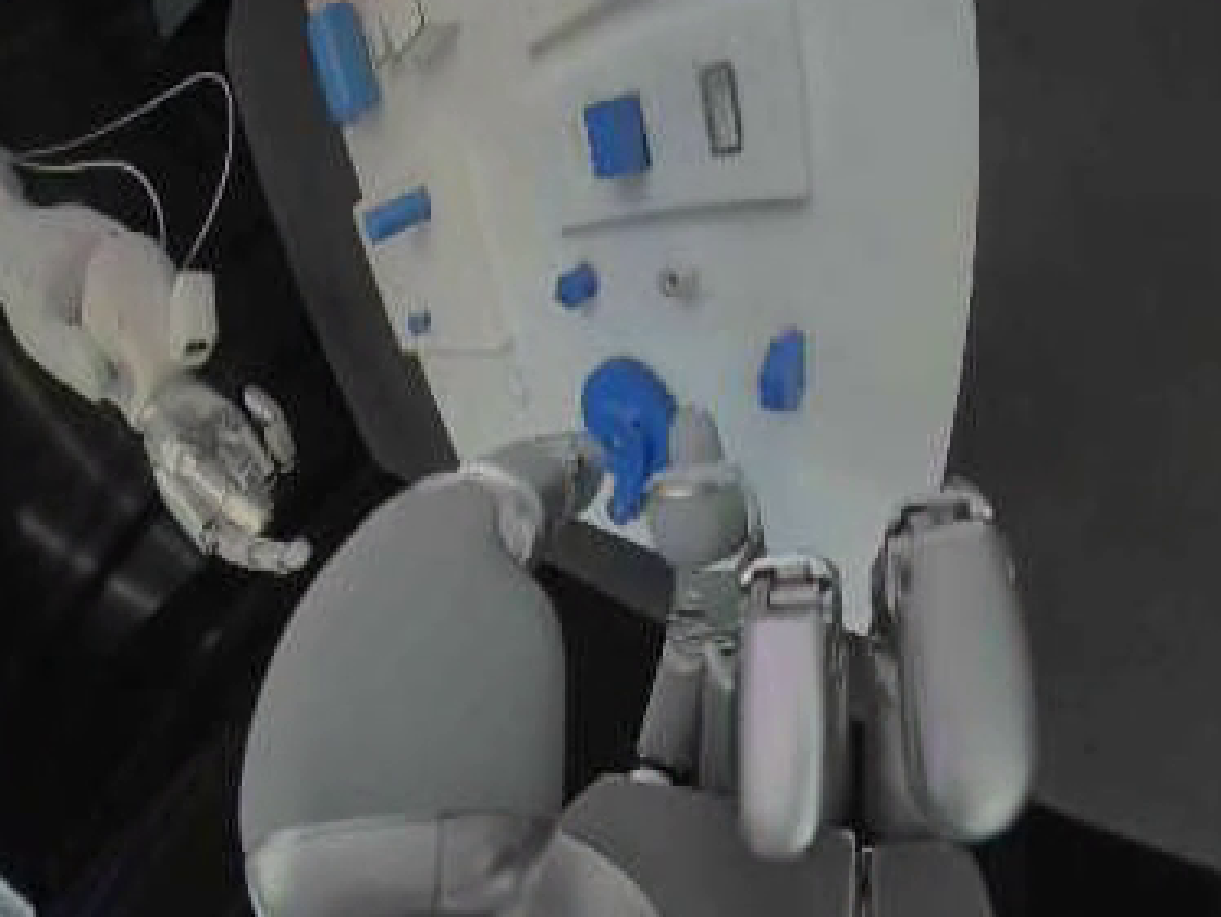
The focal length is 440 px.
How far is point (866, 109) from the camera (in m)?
0.096
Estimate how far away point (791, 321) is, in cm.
15.3
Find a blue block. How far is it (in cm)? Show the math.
Location: (615, 132)
Opposite edges: (610, 98), (623, 175)
Size in the image = √((623 − 610)² + (175 − 98)²) = 78 px
Physical size ≈ 2.3 cm
Distance from the camera = focal length × physical size ÷ size in the image = 440 × 2.3 ÷ 78 = 13.0 cm
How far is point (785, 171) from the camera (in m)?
0.118
